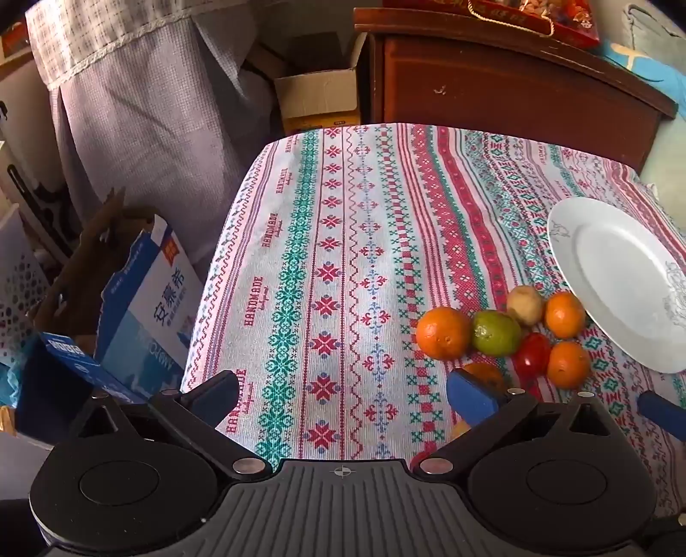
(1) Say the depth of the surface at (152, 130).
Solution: It's about 35 cm away.
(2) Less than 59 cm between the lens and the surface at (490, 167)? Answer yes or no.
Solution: Yes.
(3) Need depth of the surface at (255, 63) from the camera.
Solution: Depth: 40 cm.
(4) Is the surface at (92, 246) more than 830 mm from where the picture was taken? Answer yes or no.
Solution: No.
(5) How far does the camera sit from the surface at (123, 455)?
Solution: 5 cm.
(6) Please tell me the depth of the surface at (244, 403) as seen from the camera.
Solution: Estimated at 17 cm.
